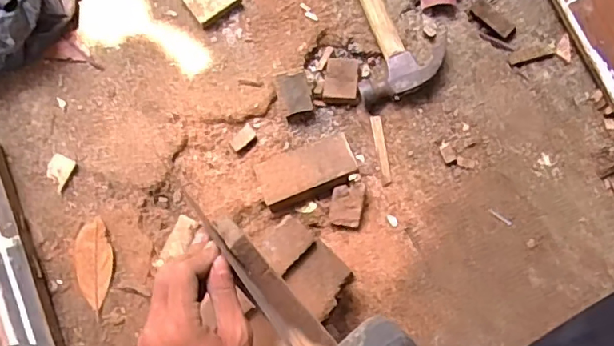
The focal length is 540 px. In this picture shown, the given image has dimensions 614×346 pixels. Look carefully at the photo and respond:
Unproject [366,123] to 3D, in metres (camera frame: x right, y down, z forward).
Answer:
(0.076, -0.063, 0.693)

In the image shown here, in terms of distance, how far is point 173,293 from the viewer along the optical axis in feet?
1.262

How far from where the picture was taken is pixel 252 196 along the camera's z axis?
2.209ft

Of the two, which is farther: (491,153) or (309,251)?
(491,153)

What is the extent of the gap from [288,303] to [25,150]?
414mm

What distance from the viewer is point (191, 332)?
14.83 inches

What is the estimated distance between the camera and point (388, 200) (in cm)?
67.1

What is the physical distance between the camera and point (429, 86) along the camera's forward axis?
2.263ft

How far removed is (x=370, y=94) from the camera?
66.6cm

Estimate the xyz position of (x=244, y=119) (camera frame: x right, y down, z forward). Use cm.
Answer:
(-7.9, -6.7, 68.3)

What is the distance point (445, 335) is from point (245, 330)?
0.325 m

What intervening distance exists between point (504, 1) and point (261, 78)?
1.117 feet

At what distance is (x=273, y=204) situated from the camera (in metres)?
0.656

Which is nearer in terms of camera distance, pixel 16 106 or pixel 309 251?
pixel 309 251

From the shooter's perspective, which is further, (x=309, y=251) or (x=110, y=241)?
(x=110, y=241)

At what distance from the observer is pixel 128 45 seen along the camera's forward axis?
0.693 metres

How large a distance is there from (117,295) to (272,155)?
0.248 m

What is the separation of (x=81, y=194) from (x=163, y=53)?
0.665 ft

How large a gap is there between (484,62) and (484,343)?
0.345 metres

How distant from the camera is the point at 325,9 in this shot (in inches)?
27.80

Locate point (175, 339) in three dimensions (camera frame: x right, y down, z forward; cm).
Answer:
(-9.1, 11.4, 37.5)
